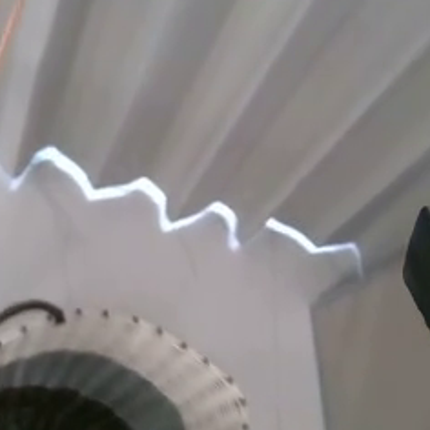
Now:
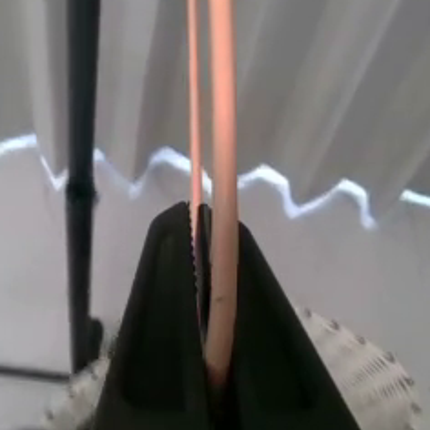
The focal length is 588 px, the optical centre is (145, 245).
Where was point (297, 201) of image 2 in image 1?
[172, 216]
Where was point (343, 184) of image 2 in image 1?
[215, 206]
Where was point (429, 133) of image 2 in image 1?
[294, 172]
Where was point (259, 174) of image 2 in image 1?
[138, 186]
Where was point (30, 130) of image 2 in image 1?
out of view
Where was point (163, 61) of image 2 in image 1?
[56, 64]
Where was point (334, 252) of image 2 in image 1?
[199, 269]
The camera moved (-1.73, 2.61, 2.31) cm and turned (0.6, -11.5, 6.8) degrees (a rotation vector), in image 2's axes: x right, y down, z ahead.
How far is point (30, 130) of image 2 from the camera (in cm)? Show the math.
Match in image 1: out of view, so can't triangulate
Depth ≈ 138.7 cm
